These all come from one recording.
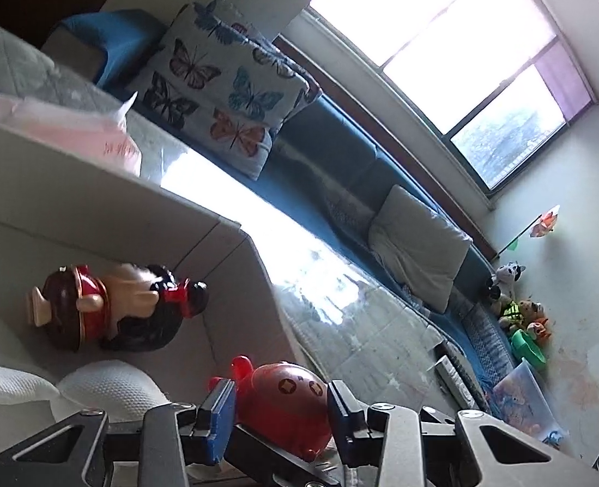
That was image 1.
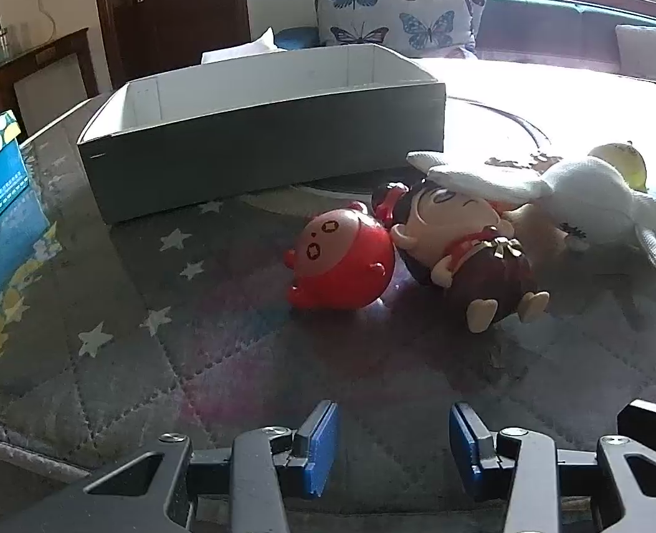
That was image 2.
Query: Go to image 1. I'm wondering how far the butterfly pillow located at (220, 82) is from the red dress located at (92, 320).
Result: approximately 143.4 cm
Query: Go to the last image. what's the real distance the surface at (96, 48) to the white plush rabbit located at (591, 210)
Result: approximately 271.8 cm
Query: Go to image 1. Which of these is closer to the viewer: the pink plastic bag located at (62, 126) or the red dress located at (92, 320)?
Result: the red dress
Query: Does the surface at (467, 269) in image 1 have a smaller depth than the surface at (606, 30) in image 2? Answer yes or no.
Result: no
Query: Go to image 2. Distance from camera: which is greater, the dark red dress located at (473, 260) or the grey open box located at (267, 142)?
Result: the grey open box
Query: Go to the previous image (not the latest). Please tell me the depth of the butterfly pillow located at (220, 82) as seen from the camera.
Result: approximately 144.6 cm
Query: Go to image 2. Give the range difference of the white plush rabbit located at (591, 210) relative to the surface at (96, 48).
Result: approximately -194.4 cm
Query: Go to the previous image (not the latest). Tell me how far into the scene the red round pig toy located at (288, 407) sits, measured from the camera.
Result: approximately 14.3 cm
